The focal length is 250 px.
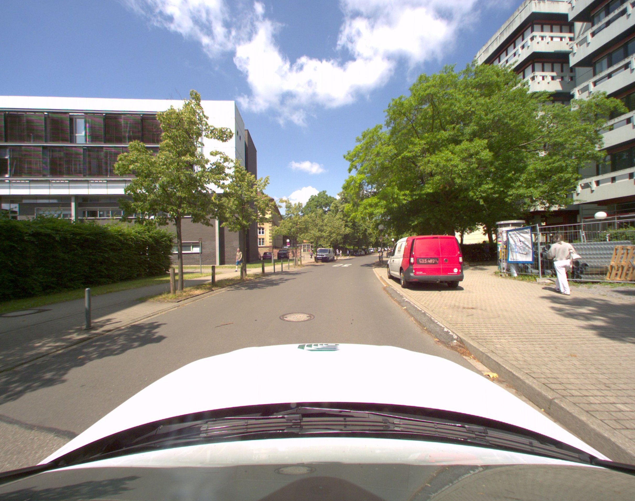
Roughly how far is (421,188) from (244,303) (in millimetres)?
15307

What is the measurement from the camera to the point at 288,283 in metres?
11.7

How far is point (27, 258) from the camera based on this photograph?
8.53 meters

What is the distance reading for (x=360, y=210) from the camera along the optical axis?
735 inches

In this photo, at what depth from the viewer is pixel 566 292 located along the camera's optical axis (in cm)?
682

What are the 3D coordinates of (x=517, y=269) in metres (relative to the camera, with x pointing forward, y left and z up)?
(10.67, -8.34, -0.77)

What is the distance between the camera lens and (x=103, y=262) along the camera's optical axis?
39.4 feet

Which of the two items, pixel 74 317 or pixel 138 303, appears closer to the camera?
pixel 74 317

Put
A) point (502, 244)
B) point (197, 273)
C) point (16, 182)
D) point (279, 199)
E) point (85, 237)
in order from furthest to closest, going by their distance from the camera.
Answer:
point (16, 182) > point (197, 273) > point (279, 199) > point (502, 244) > point (85, 237)

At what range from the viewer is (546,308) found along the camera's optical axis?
549 centimetres

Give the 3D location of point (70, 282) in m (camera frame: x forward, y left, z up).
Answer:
(10.28, 10.05, -1.29)

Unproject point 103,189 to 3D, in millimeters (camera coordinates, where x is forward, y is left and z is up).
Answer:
(25546, 21751, 6108)

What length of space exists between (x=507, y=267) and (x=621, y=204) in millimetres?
24377

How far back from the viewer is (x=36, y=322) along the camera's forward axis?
18.2 feet

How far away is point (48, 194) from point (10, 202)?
632cm

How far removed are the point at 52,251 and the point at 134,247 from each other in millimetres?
4173

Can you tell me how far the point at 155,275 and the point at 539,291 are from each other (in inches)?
731

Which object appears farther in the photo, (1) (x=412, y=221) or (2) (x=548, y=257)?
(1) (x=412, y=221)

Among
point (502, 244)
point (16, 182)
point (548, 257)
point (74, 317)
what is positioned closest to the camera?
point (74, 317)

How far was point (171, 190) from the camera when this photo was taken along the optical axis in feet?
35.0

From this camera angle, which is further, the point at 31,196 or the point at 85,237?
the point at 31,196

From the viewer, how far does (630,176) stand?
72.1 ft

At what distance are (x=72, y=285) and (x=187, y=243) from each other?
1808 centimetres
